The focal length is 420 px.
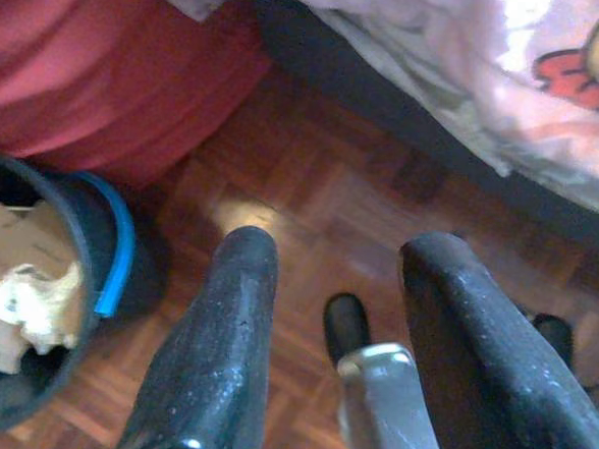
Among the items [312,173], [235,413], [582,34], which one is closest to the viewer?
[235,413]

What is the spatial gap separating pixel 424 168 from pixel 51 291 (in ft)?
1.740

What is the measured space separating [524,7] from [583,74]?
2.28 inches

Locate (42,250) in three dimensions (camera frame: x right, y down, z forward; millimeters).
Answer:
(-280, 29, 450)

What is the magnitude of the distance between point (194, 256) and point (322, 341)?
24.3cm

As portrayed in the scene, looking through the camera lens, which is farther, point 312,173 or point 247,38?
point 312,173

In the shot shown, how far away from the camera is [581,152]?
29.9 cm

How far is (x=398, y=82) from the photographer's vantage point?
404 mm

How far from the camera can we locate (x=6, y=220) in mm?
421

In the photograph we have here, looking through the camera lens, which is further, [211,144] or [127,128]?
[211,144]

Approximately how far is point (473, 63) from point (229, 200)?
1.415 ft

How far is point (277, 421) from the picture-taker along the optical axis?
2.104 ft

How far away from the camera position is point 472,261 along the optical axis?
80 mm

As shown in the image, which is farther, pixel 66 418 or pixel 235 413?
pixel 66 418

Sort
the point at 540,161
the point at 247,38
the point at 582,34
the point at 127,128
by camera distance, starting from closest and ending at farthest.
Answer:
the point at 582,34 < the point at 540,161 < the point at 127,128 < the point at 247,38

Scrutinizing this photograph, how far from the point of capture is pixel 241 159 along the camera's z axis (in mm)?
651

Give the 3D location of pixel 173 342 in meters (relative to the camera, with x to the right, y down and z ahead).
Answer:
(-0.019, 0.018, 0.062)

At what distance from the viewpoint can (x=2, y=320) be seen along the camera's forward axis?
48.6 centimetres

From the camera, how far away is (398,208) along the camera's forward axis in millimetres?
638

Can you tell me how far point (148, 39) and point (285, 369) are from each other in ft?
1.609

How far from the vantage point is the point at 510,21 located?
256 mm

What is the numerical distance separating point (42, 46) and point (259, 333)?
0.328 m

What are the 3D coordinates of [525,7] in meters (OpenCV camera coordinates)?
(0.136, -0.131, 0.244)
